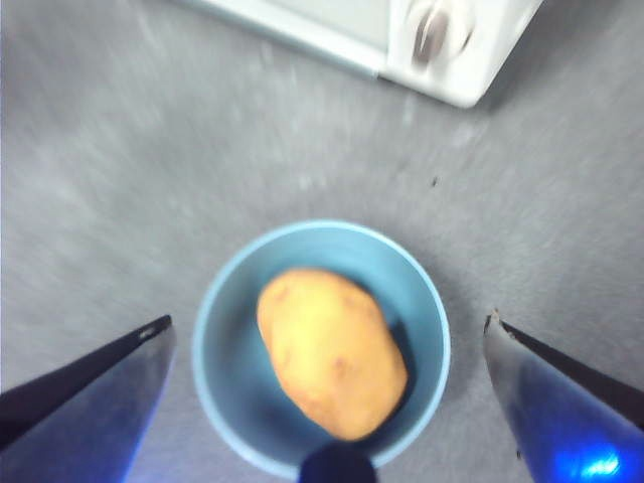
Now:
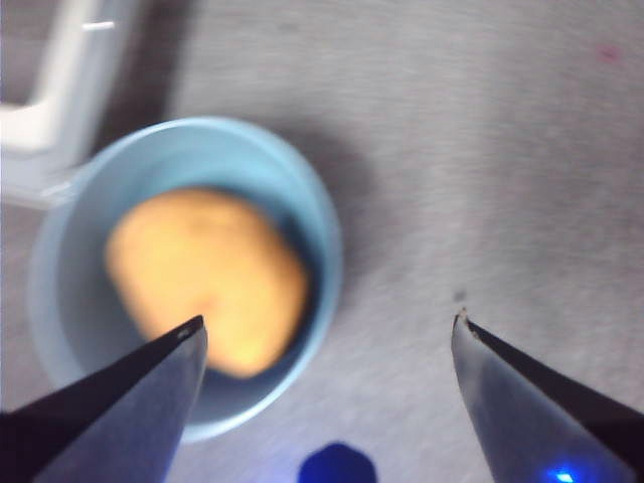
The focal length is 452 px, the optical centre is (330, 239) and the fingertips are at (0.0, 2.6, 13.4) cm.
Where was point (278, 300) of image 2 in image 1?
[392, 380]
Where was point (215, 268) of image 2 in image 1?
[348, 336]
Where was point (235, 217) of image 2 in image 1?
[368, 303]
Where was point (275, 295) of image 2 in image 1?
[391, 375]
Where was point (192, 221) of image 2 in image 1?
[337, 294]
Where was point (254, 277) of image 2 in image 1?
[380, 353]
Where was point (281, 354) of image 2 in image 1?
[374, 430]
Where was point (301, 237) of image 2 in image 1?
[405, 341]
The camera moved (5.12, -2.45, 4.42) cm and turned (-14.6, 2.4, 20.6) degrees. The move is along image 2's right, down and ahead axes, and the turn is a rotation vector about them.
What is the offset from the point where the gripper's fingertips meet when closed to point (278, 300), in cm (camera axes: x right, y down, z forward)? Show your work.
Same point in image 1: (392, 380)
Lens distortion: small
Without the rotation = (392, 380) rotated by (14.6, -2.4, -20.6) degrees = (395, 237)
Disparity in x = 395 - 278 = 117 px
Pixels from centre = 395 - 330 = 65 px
Depth = (focal length * move right - pixels from centre * move ahead) / disparity = (452 * 5.12 - 65 * 4.42) / 117 = (2314.24 - 287.3) / 117 = 2026.94 / 117 = 17.3 cm
Right of the camera = (x - centre x) * depth / focal length = (278 - 330) * 17.3 / 452 = -2.0 cm
Down from the camera = (y - centre y) * depth / focal length = (300 - 239) * 17.3 / 452 = 2.3 cm
From the fingertips = (right, down, depth) - fingertips = (-2.0, 2.3, 17.3) - (0.0, 2.6, 13.4) = (-2.0, -0.3, 3.9) cm
Would the fingertips close on that exact spot? no
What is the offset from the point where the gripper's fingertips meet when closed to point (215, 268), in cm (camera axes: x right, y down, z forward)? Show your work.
Same point in image 1: (348, 336)
Lens distortion: small
Without the rotation = (348, 336) rotated by (14.6, -2.4, -20.6) degrees = (341, 213)
Disparity in x = 341 - 215 = 126 px
Pixels from centre = 341 - 330 = 11 px
Depth = (focal length * move right - pixels from centre * move ahead) / disparity = (452 * 5.12 - 11 * 4.42) / 126 = (2314.24 - 48.62) / 126 = 2265.62 / 126 = 18.0 cm
Right of the camera = (x - centre x) * depth / focal length = (215 - 330) * 18.0 / 452 = -4.6 cm
Down from the camera = (y - centre y) * depth / focal length = (268 - 239) * 18.0 / 452 = 1.2 cm
From the fingertips = (right, down, depth) - fingertips = (-4.6, 1.2, 18.0) - (0.0, 2.6, 13.4) = (-4.6, -1.4, 4.6) cm
Would the fingertips close on that exact spot? no
